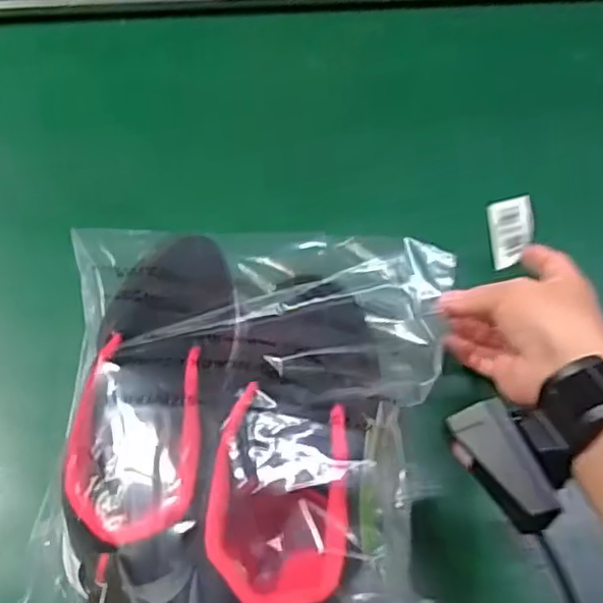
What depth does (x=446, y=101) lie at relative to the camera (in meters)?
0.837

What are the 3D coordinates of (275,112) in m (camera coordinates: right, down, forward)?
(-0.041, -0.213, 0.803)

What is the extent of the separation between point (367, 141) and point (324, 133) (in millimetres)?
51

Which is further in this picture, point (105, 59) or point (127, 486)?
point (105, 59)

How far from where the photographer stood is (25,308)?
1.972ft

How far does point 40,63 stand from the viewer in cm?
68.3

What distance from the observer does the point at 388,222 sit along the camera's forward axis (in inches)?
32.98

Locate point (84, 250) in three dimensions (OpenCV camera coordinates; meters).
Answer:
(-0.173, -0.040, 0.504)

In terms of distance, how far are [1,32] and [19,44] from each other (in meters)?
0.033

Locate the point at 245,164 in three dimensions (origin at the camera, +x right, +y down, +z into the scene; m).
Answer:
(-0.073, -0.155, 0.791)

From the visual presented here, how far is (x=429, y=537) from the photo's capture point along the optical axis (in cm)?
44.4

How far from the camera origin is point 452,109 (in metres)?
0.838

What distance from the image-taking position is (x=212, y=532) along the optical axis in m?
0.338

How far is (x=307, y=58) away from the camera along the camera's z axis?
0.810m

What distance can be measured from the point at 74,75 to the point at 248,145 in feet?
0.684

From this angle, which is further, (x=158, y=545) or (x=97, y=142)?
(x=97, y=142)

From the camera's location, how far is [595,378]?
374mm

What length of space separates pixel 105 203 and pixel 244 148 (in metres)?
0.184

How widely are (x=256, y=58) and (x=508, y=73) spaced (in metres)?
0.278

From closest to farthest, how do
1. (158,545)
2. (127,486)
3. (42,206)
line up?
(127,486)
(158,545)
(42,206)

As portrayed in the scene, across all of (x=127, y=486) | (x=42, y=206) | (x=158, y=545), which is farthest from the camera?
(x=42, y=206)

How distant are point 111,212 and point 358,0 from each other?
368 mm
